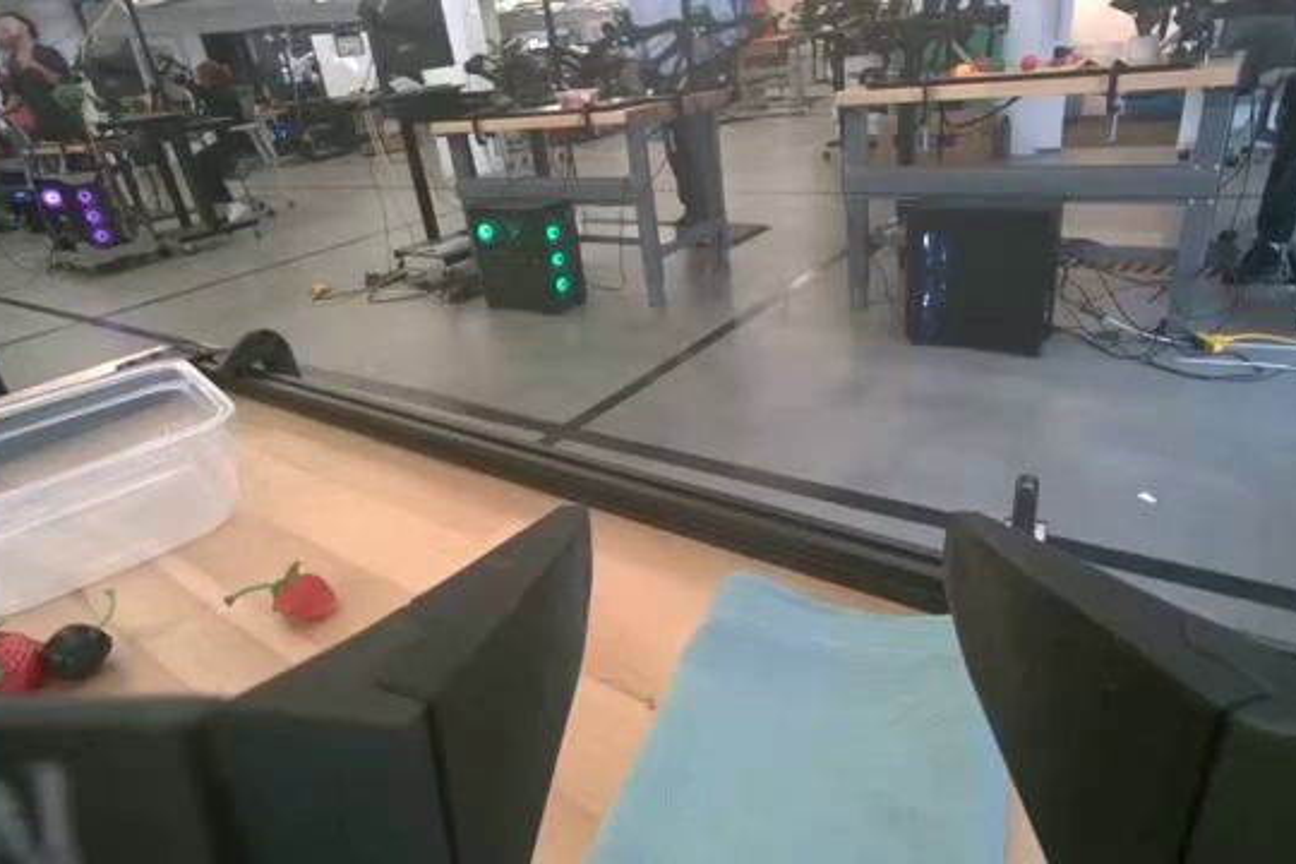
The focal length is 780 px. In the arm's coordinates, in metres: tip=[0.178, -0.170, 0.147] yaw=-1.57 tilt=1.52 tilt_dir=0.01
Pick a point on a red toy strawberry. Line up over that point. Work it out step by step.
Red toy strawberry: at (303, 591)
Where the gripper would land: below the picture
Error right in the picture ≈ -0.219 m
Error up in the picture ≈ 0.216 m
Picture right, in the arm's axes = (cos(yaw), sin(yaw)) = (cos(-1.57), sin(-1.57)) = (0.001, -1.000)
Picture up, in the arm's axes = (-sin(yaw), cos(yaw)) = (1.000, 0.001)
Move = error right × picture right + error up × picture up = -0.219 × (0.001, -1.000) + 0.216 × (1.000, 0.001) = (0.216, 0.219) m
Target = tip + move = (0.178, -0.170) + (0.216, 0.219) = (0.394, 0.049) m
Distance to move = √(0.216² + 0.219²) = 0.308 m
Lined up to begin with (within 0.02 m)? 0.308 ≥ 0.02, so no
